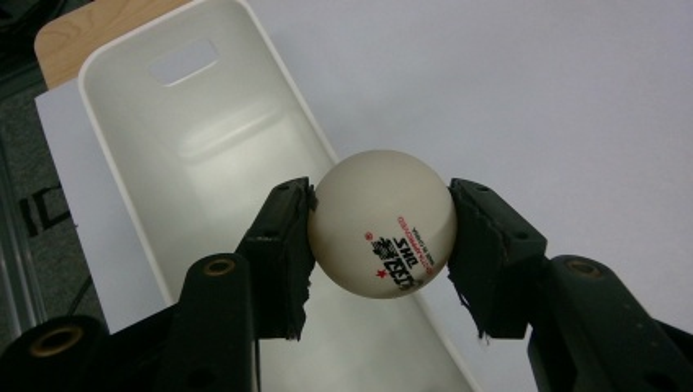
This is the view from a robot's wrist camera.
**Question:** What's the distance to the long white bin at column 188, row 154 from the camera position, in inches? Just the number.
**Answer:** 10.3

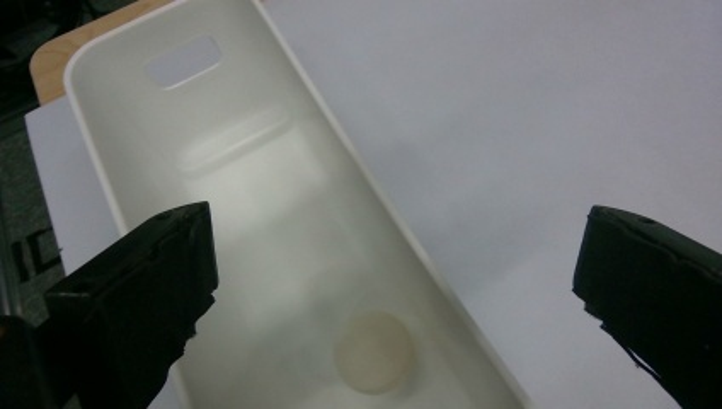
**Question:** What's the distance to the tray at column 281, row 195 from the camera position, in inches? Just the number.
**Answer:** 9.5

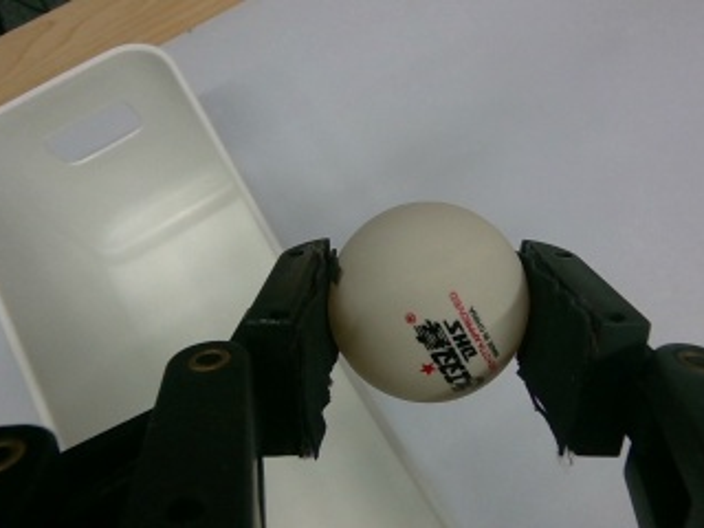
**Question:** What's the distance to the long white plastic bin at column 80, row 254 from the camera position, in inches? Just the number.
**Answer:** 9.9

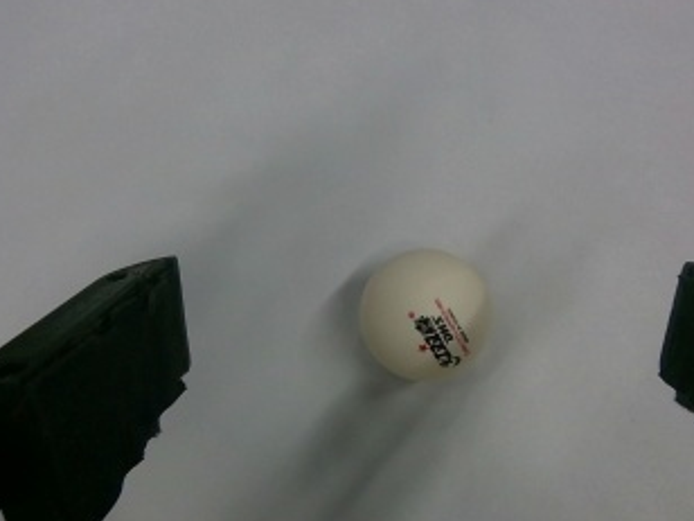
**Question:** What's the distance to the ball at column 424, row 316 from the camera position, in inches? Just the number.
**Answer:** 5.1

